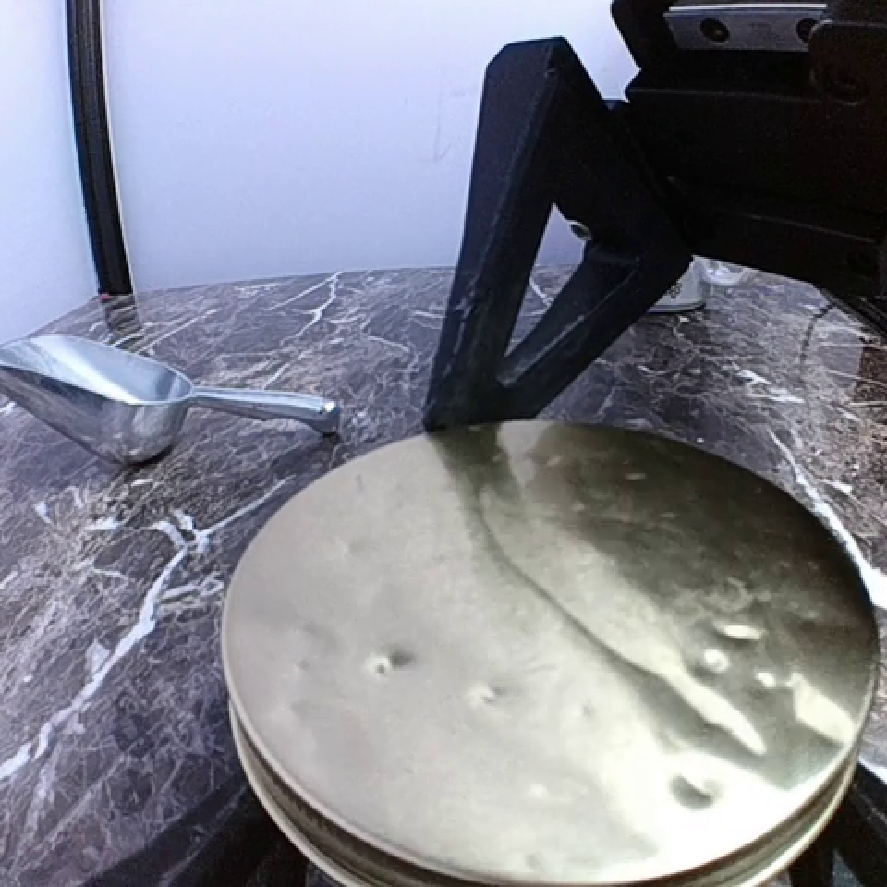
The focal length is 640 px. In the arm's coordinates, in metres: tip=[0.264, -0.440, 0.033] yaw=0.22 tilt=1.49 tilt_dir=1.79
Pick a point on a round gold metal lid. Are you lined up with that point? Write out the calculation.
Round gold metal lid: at (533, 651)
Spot straight below the gripper: (546, 783)
Offset right in the image ≈ 0.000 m
Offset up in the image ≈ -0.009 m (as if seen from straight overhead; perspective puts the point's pixel above the landing spot)
Image right, in the arm's axes = (cos(yaw), sin(yaw)) = (cos(0.22), sin(0.22)) = (0.976, 0.218)
Image up, in the arm's axes = (-sin(yaw), cos(yaw)) = (-0.218, 0.976)
Move = offset right × image right + offset up × image up = 0.000 × (0.976, 0.218) + (-0.009) × (-0.218, 0.976) = (0.002, -0.009) m
New position = tip + move = (0.264, -0.440) + (0.002, -0.009) = (0.266, -0.449) m
Distance to move = √(0.002² + (-0.009)²) = 0.009 m
Lined up (within 0.02 m)? 0.009 < 0.02, so yes
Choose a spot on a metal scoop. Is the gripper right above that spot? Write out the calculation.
Metal scoop: at (117, 401)
Spot straight below the gripper: (546, 783)
Offset right in the image ≈ -0.162 m
Offset up in the image ≈ 0.137 m
Image right, in the arm's axes = (cos(yaw), sin(yaw)) = (cos(0.22), sin(0.22)) = (0.976, 0.218)
Image up, in the arm's axes = (-sin(yaw), cos(yaw)) = (-0.218, 0.976)
Move = offset right × image right + offset up × image up = -0.162 × (0.976, 0.218) + 0.137 × (-0.218, 0.976) = (-0.188, 0.098) m
New position = tip + move = (0.264, -0.440) + (-0.188, 0.098) = (0.076, -0.342) m
Distance to move = √((-0.188)² + 0.098²) = 0.212 m
Lined up (within 0.02 m)? 0.212 ≥ 0.02, so no
